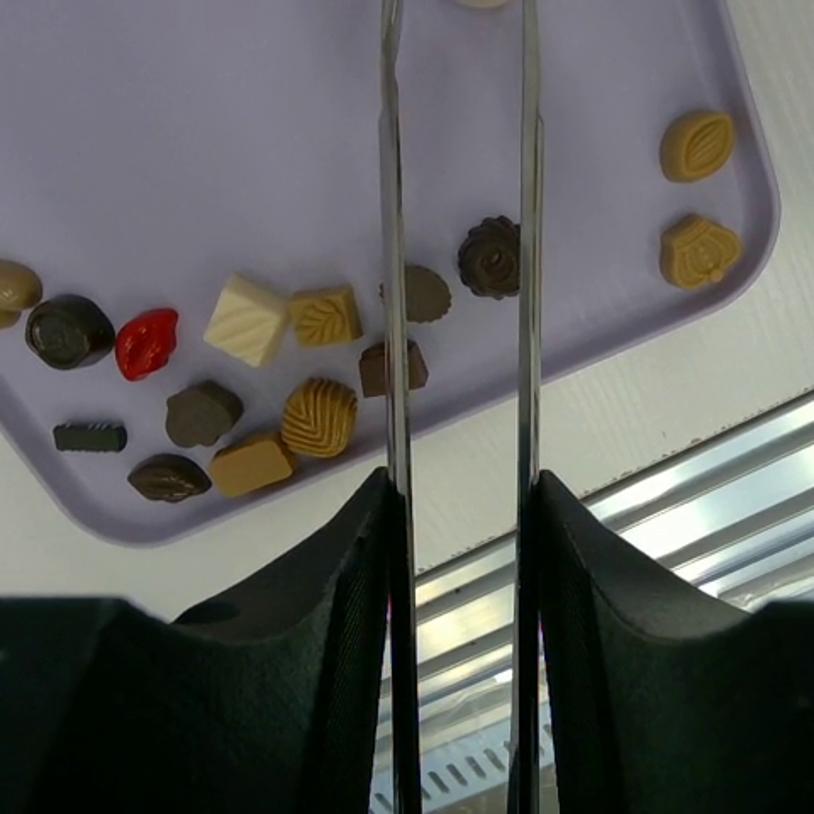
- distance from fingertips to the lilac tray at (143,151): 0.182 metres
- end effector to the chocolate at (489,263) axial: 0.108 metres
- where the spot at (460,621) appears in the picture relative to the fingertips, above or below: Below
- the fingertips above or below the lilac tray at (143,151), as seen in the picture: Below
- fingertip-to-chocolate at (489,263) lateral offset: Right by 0.008 metres
